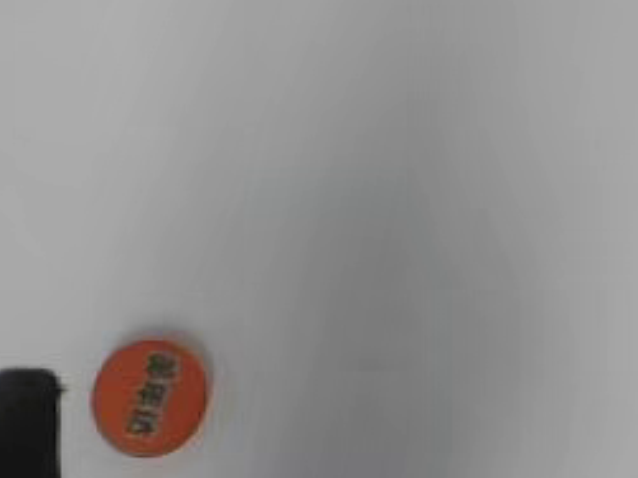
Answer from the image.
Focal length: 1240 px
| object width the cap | 1.1 inches. |
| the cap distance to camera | 11.7 inches. |
